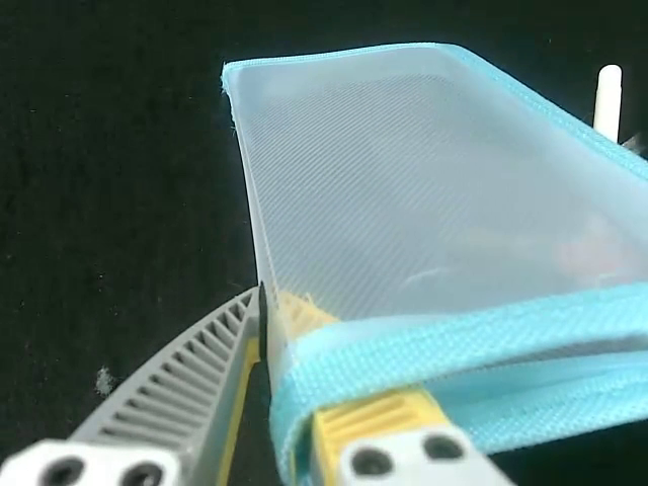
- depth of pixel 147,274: 236 mm
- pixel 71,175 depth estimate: 246 mm
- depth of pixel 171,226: 242 mm
